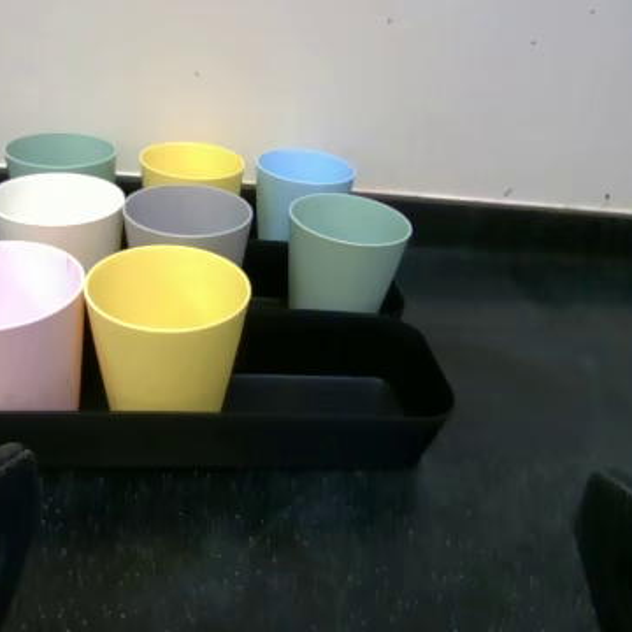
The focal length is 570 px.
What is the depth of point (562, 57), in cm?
45.3
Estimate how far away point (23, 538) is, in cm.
10.1
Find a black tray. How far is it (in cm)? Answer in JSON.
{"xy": [339, 401], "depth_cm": 33.1}
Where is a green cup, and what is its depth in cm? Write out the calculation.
Pixel: (355, 246)
Edges: (290, 252), (402, 252)
Size in the image = 402 − 290 = 112 px
Actual size ≈ 6.5 cm
Distance from the camera = focal length × actual size / size in the image = 570 × 6.5 / 112 = 33.1 cm
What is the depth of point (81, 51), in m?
0.415
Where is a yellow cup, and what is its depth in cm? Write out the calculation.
Pixel: (169, 292)
Edges: (167, 246), (167, 409)
Size in the image = 409 − 246 = 163 px
Actual size ≈ 8.1 cm
Distance from the camera = focal length × actual size / size in the image = 570 × 8.1 / 163 = 28.3 cm
